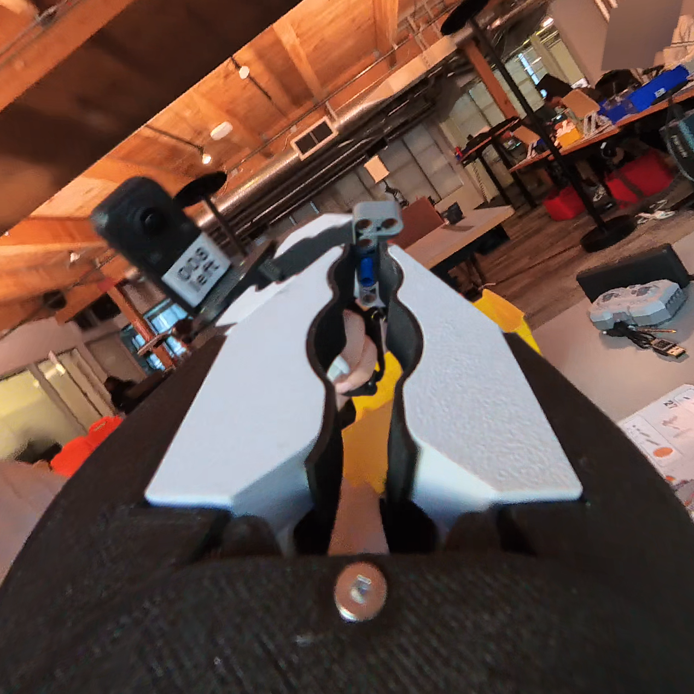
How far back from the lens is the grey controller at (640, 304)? 0.50 meters
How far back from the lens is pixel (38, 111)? 2.81 meters
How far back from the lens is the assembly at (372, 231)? 0.13 meters
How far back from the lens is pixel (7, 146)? 2.96 meters
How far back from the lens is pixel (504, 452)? 0.07 meters
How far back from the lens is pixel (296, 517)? 0.08 meters
